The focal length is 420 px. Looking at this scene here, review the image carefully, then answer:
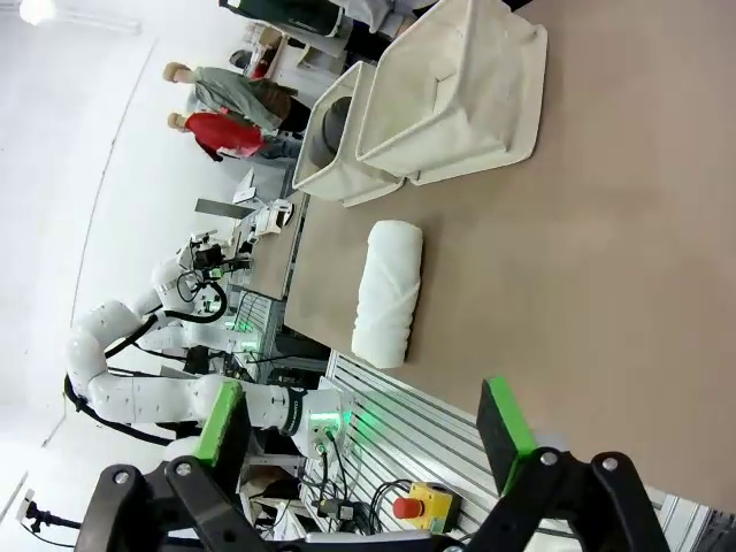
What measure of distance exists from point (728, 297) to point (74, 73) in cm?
642.9

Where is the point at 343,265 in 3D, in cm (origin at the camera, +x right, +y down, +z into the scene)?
(-5.7, -4.2, 92.3)

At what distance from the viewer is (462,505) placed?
2.039 ft

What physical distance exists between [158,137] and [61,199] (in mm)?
1535

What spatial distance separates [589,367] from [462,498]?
40.5 centimetres

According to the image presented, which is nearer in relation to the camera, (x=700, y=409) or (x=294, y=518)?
(x=700, y=409)

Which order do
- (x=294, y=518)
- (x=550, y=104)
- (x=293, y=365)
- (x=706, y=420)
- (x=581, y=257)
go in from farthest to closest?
(x=293, y=365) → (x=294, y=518) → (x=550, y=104) → (x=581, y=257) → (x=706, y=420)

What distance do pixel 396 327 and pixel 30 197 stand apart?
558.7cm

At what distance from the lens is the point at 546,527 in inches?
17.99

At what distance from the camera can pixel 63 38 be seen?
3.944 m

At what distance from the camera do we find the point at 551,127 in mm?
445

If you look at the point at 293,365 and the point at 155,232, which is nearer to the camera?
the point at 293,365

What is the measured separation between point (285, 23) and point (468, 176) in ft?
6.561

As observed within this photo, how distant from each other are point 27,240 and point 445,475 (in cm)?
555.4

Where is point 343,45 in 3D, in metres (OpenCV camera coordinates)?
(-0.158, -1.455, 2.267)

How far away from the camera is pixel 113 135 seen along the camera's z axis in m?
4.512

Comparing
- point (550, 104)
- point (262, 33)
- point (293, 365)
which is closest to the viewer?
point (550, 104)

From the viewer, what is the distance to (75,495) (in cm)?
355.3

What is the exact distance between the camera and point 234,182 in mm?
5414

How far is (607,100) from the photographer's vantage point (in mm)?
371

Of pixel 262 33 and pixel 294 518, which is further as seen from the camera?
pixel 262 33

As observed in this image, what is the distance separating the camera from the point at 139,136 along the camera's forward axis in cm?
471.8

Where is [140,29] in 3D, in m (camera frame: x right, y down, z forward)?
(-3.212, -3.583, 4.482)
